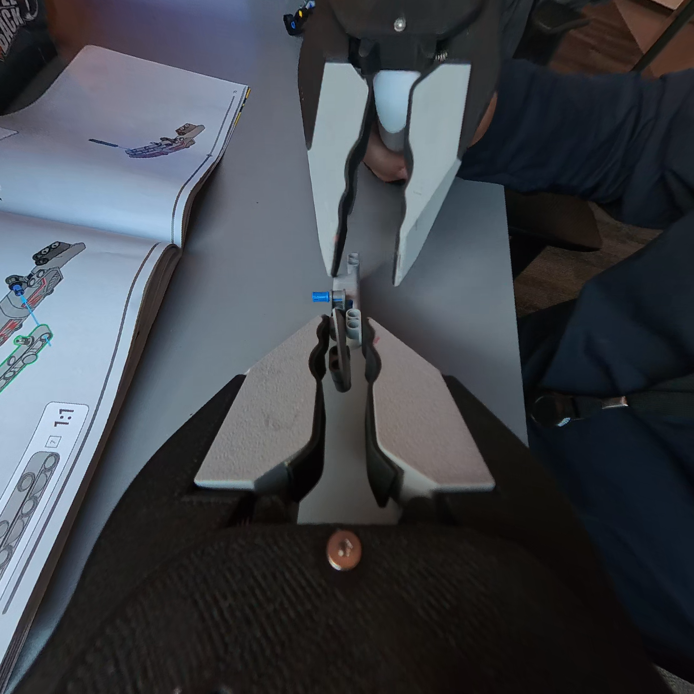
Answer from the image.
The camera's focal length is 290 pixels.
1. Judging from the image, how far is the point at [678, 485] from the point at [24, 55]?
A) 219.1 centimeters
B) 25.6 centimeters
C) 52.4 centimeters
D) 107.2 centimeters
C
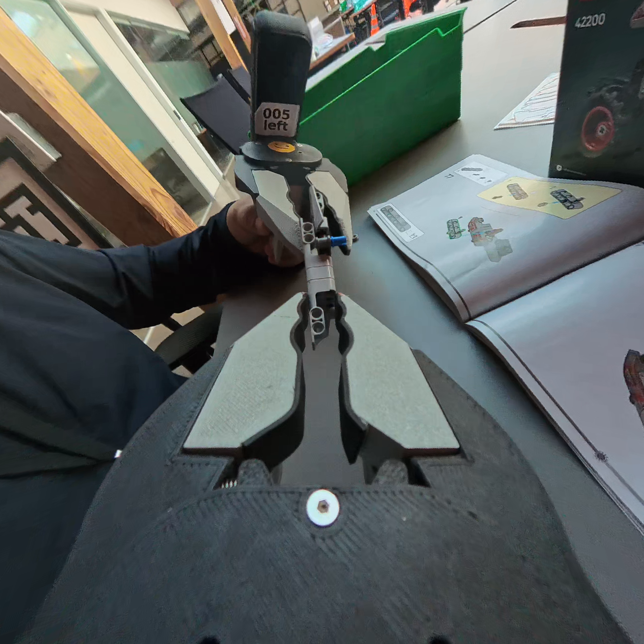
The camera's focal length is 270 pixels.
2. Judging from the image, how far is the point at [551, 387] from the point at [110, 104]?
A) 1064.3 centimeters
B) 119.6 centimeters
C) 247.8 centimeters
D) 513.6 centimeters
D
